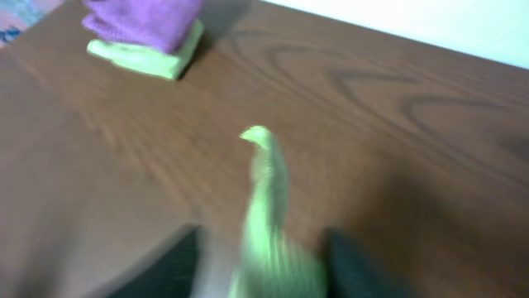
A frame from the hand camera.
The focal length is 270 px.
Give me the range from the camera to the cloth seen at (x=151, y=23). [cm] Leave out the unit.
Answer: 37.6
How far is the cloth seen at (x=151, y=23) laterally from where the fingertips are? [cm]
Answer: left by 15.8
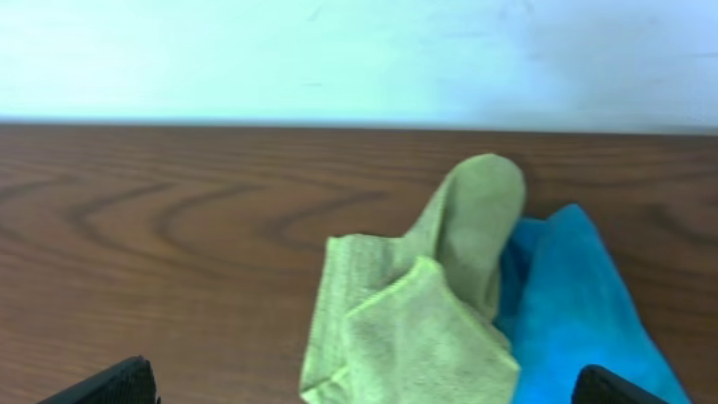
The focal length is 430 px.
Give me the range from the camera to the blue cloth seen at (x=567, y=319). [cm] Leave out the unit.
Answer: 25.1
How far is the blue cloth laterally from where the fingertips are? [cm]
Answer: right by 12.0
